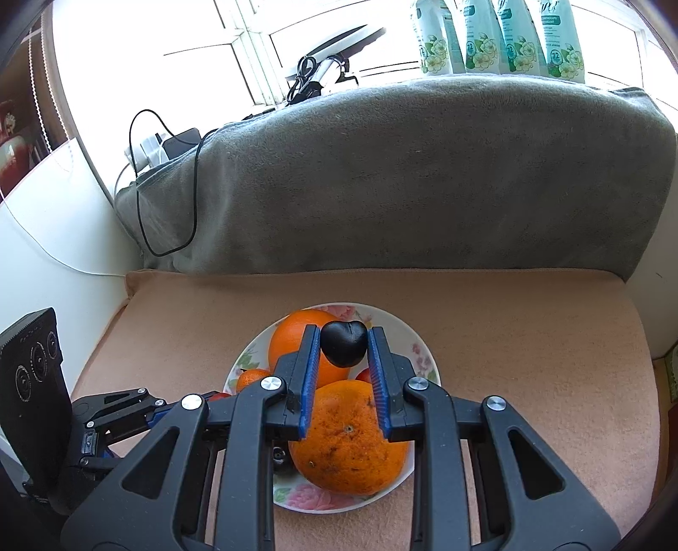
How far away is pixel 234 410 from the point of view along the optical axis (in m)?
0.06

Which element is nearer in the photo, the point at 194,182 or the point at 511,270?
the point at 511,270

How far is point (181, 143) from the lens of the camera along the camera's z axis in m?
0.32

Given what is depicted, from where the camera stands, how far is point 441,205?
7.80 inches

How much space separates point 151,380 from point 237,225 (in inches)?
10.02

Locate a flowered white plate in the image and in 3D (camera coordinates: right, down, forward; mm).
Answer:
(398,326), at (47, 48, 203)

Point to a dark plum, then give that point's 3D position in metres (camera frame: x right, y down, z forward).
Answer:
[343, 347], at (0.001, 0.038, 0.119)

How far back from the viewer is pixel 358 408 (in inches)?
4.89

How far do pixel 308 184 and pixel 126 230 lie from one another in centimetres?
48.1

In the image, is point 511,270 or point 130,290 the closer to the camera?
point 511,270

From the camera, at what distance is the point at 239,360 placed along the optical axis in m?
0.22

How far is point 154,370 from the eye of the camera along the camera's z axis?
11.01 inches

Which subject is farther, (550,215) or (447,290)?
(447,290)

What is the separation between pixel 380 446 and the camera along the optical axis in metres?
0.11

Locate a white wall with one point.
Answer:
(56, 237)

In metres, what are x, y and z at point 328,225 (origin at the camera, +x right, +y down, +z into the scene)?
(-0.012, -0.039, 0.244)

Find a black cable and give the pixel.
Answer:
(195, 203)

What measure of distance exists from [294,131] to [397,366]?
0.18m

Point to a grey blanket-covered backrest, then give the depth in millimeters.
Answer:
(423, 178), 186 millimeters

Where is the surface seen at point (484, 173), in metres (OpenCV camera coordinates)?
(0.108, -0.071, 0.165)

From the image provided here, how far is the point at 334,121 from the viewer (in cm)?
17.4

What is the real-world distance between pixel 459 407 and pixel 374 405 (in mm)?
68
